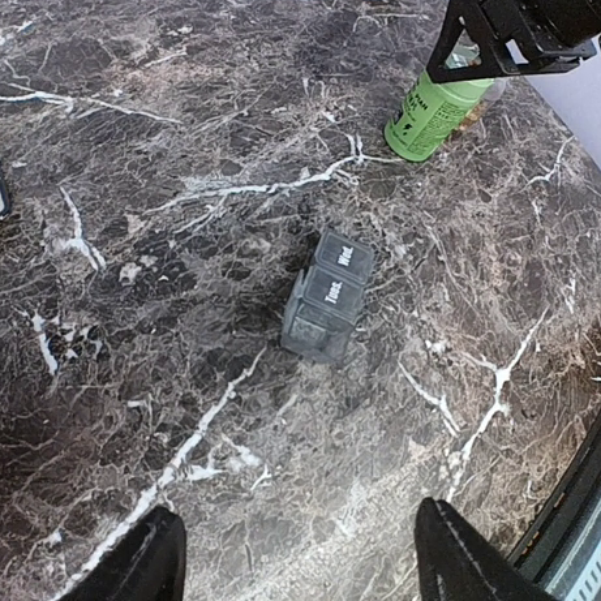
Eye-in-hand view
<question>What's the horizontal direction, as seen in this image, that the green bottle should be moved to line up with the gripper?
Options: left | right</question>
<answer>left</answer>
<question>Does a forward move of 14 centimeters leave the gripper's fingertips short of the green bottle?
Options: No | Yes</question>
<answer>Yes</answer>
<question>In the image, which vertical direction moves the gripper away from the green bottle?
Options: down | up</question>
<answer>down</answer>
